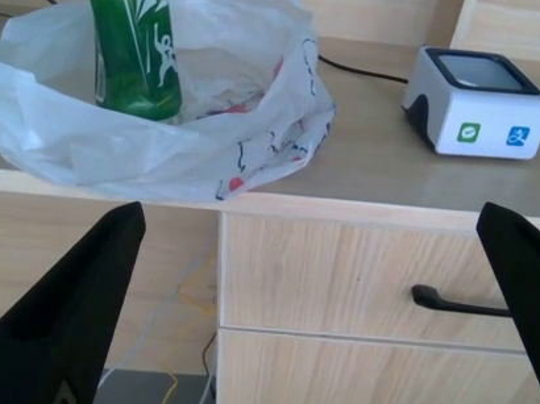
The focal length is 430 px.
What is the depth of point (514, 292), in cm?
11.0
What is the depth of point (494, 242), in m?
0.122
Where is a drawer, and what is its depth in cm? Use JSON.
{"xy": [319, 277], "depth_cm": 36.6}
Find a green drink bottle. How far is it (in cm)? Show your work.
Position in the image: (138, 86)
Edge pixels: (96, 56), (173, 51)
Span in pixels = √((173 - 96)² + (56 - 51)²) = 77 px
Real span ≈ 5.9 cm
Depth = focal length × real span / span in pixels = 430 × 5.9 / 77 = 32.9 cm
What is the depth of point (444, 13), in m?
0.649
